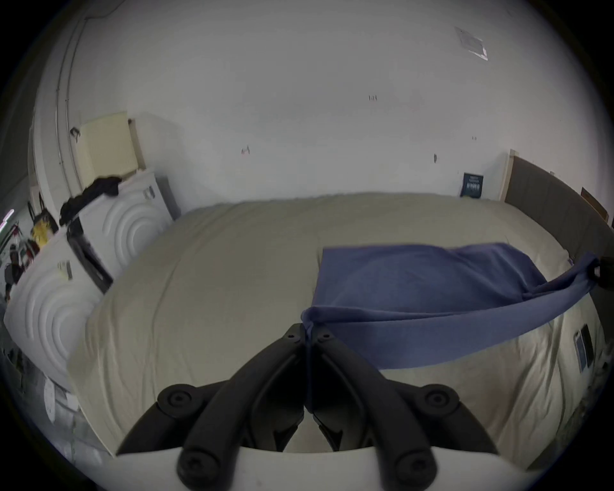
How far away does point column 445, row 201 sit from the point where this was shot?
0.679 meters
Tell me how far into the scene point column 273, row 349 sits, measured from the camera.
0.081 meters
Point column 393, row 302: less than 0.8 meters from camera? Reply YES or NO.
YES
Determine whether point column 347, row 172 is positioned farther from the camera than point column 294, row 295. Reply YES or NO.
YES
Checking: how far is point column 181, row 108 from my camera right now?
0.662 meters
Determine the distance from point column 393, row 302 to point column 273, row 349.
0.300 meters
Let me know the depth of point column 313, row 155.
0.814 meters
